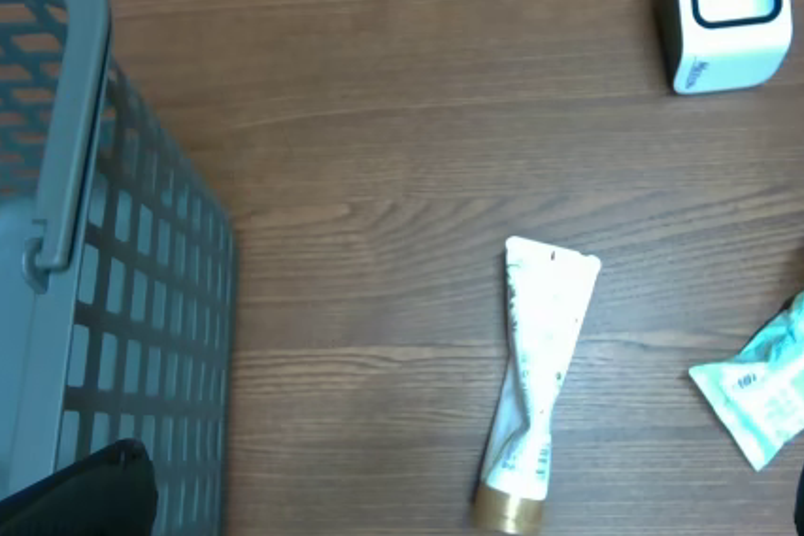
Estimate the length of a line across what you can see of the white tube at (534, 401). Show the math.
Real span ≈ 20.9 cm
Endpoints: (519, 532), (554, 245)
Span in the image = sqrt((554 - 519)^2 + (532 - 245)^2) = 289 px
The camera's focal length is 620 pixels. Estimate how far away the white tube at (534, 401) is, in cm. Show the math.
Distance from the camera = focal length * real span / span in the image = 620 * 20.9 / 289 = 44.8 cm
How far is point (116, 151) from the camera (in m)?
0.299
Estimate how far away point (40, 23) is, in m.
0.318
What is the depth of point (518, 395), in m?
0.458
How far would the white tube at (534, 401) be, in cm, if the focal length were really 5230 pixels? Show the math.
Distance from the camera = focal length * real span / span in the image = 5230 * 20.9 / 289 = 378.2 cm
